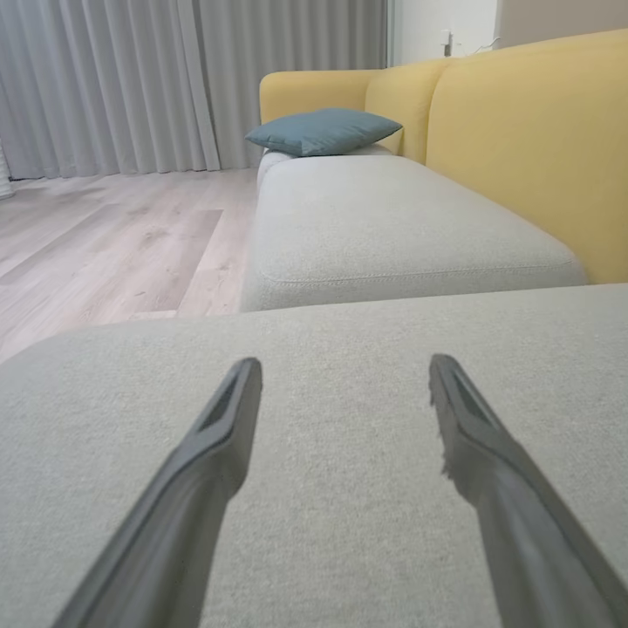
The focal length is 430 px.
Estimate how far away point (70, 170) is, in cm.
340.5
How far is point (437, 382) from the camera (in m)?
0.099
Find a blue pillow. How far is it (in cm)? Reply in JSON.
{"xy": [329, 132], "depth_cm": 161.2}
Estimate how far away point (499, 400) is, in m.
0.303
